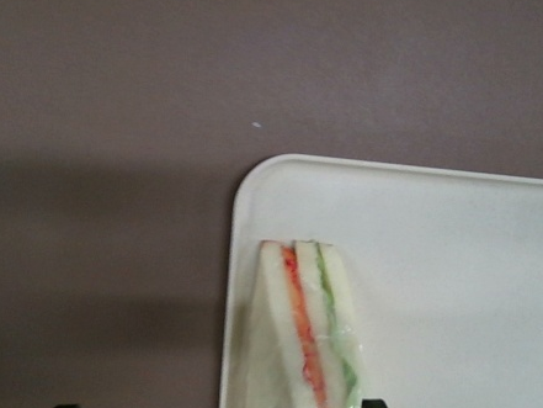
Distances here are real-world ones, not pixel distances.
[request] How far off is the point at (532, 392) from the point at (24, 54)?
[reply] about 39 cm
[request] How far off is the point at (177, 205) from the point at (186, 345)?
[reply] about 9 cm
[request] How far off is the point at (420, 386) from the point at (473, 238)?
[reply] about 11 cm
[request] nearer the camera? the point at (24, 54) or the point at (420, 386)
[reply] the point at (24, 54)
[request] Give the depth of the point at (329, 183) relative to the camera.
[reply] about 29 cm
